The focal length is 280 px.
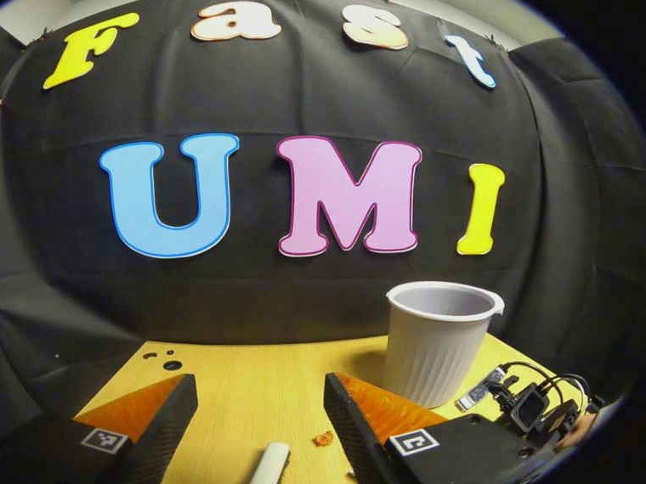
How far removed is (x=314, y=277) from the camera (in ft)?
1.84

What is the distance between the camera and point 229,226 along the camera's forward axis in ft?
1.61

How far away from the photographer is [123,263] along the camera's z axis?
17.60 inches

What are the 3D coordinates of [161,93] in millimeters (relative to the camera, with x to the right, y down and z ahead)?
(-281, -332, 377)

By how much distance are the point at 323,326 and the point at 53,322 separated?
0.69 metres

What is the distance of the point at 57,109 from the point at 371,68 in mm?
697

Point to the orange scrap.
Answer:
(323,438)

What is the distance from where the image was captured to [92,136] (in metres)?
0.36

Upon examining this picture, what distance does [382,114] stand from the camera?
498 millimetres

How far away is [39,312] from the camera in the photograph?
14.04 inches

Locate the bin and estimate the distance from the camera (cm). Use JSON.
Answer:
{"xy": [441, 339], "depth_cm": 34.5}

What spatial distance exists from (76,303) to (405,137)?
2.851 ft

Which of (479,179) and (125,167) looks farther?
(479,179)

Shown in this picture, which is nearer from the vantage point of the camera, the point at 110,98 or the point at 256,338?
the point at 110,98

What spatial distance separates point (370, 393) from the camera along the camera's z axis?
107 mm

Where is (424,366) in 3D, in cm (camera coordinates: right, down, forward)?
(16.9, 21.0, 36.1)

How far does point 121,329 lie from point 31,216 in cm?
39.3

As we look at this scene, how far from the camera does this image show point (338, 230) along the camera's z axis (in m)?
0.54
